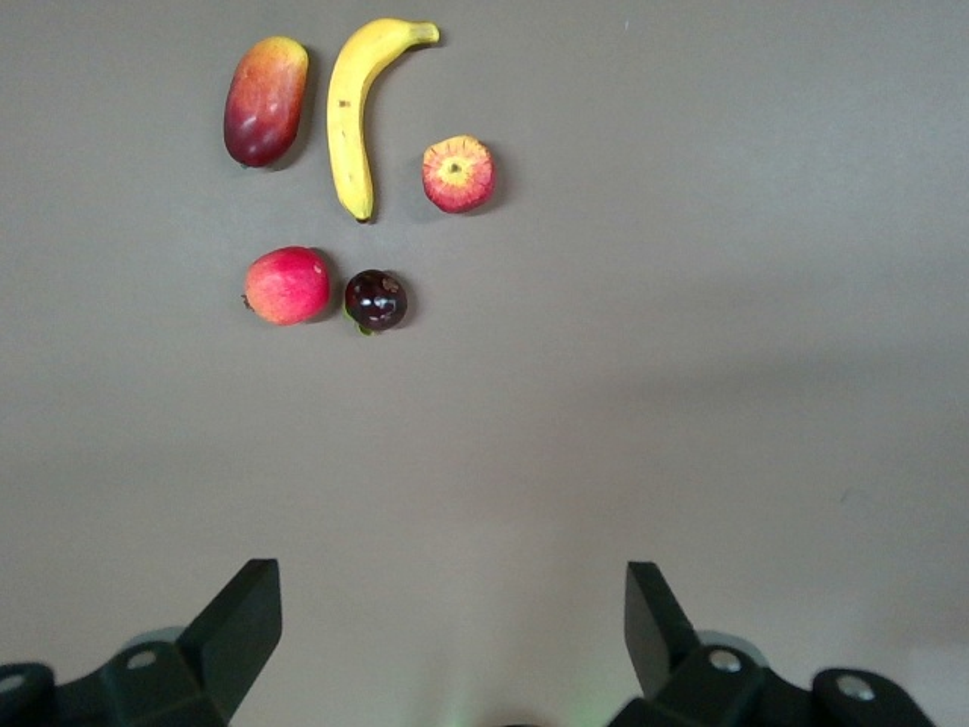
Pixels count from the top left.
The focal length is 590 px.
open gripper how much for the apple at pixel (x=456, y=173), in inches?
roughly 2.6 in
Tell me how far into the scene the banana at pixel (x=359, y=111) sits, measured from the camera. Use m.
Its depth is about 0.547 m.
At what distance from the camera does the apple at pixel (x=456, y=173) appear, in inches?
20.6 in or so.
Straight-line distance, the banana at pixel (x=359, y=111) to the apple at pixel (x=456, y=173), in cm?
I get 11.7 cm.
